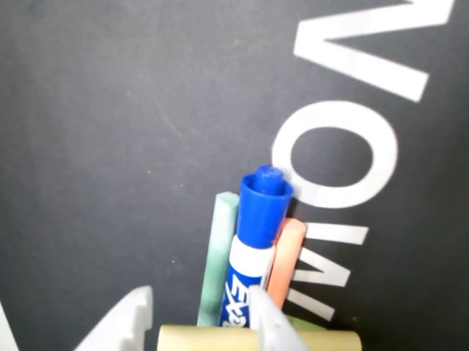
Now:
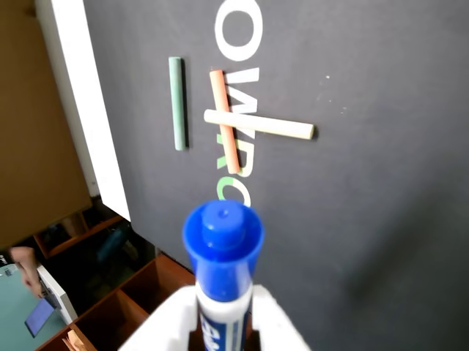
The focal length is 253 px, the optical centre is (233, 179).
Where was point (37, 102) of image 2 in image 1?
out of view
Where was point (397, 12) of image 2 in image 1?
out of view
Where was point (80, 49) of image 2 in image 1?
out of view
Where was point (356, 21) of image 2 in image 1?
out of view
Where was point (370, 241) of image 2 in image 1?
out of view
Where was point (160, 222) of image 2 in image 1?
out of view
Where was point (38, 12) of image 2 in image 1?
out of view
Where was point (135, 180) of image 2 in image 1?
[45, 336]
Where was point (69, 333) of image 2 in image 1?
out of view
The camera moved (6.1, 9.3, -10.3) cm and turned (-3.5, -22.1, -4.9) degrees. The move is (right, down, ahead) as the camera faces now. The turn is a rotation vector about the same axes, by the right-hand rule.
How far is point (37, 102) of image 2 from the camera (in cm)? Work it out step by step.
Same point in image 1: out of view, so can't triangulate
Depth by eye ≈ 39.2 cm
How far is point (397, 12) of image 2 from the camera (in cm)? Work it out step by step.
Same point in image 1: out of view, so can't triangulate
Depth by eye ≈ 12.0 cm
